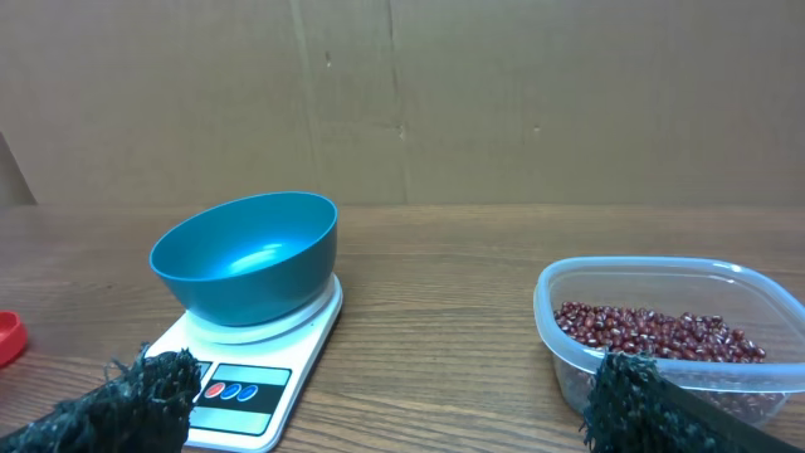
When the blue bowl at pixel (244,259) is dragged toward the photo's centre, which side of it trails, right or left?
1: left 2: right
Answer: 1: left
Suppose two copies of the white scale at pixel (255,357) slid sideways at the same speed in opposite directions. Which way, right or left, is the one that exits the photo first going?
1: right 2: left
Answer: 2: left
